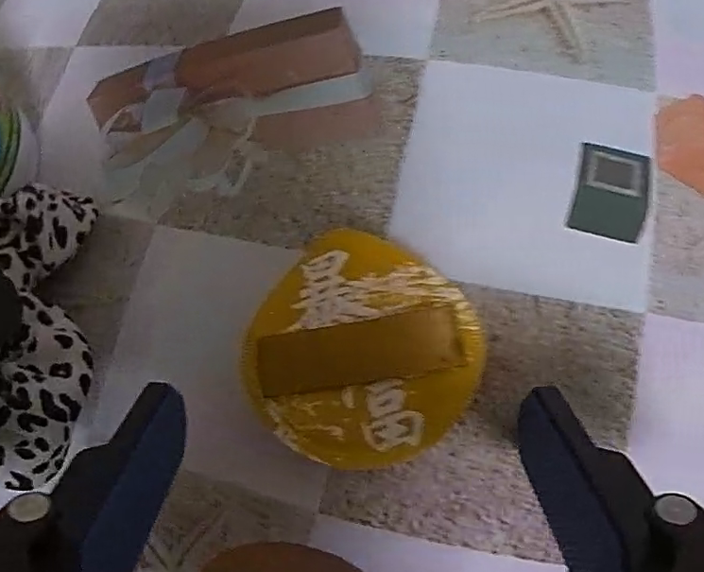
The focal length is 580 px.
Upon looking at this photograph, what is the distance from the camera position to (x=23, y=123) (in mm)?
167

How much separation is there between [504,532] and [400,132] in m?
0.104

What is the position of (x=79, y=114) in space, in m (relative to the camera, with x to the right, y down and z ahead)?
(-0.094, -0.057, 0.178)

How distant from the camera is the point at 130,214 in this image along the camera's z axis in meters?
0.162

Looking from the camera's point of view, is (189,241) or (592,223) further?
(189,241)

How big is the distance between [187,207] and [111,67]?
0.230 ft

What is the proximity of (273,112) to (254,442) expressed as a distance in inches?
3.61

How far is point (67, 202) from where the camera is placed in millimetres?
151

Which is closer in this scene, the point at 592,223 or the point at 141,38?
the point at 592,223

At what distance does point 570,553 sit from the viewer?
86 mm

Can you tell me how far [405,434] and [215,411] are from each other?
52 millimetres

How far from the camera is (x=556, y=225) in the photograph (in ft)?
0.450

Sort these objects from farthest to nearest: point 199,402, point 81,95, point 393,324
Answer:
point 81,95
point 199,402
point 393,324

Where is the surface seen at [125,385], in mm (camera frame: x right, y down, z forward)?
(-61, 28, 148)

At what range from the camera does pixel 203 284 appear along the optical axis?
15.1 centimetres

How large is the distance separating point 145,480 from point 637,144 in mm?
139

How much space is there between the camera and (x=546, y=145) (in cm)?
14.3

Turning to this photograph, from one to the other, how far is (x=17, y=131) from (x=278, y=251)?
3.88 inches

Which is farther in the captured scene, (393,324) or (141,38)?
(141,38)

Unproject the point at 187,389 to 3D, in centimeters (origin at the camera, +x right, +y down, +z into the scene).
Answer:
(-4.2, 2.7, 14.4)

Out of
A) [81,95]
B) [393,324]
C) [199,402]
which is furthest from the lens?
[81,95]

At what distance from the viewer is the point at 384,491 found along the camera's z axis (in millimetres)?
128

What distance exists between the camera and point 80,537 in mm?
68
